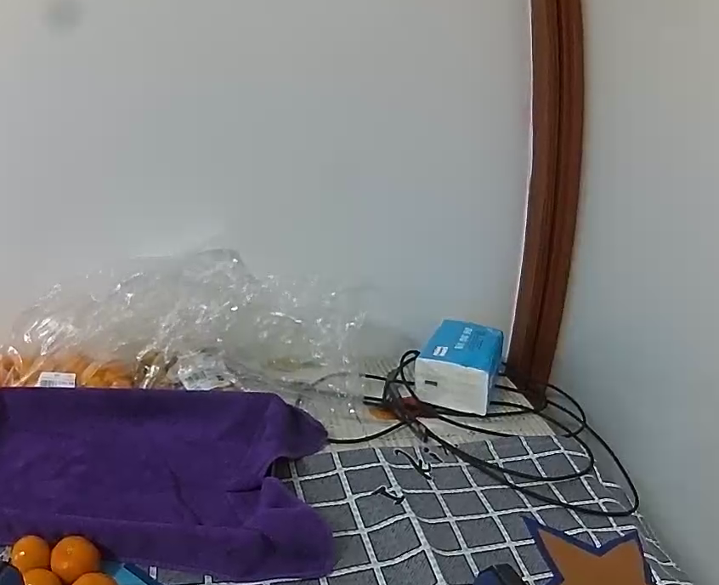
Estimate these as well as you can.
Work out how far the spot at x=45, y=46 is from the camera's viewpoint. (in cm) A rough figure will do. About 52 centimetres
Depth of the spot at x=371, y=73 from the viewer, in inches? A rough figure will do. About 25 inches
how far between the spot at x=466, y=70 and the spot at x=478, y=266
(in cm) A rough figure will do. About 27 centimetres
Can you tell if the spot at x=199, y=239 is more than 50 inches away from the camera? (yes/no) No
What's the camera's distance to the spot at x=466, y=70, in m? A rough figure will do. About 0.65 metres
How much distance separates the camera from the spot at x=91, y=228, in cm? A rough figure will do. About 60 centimetres
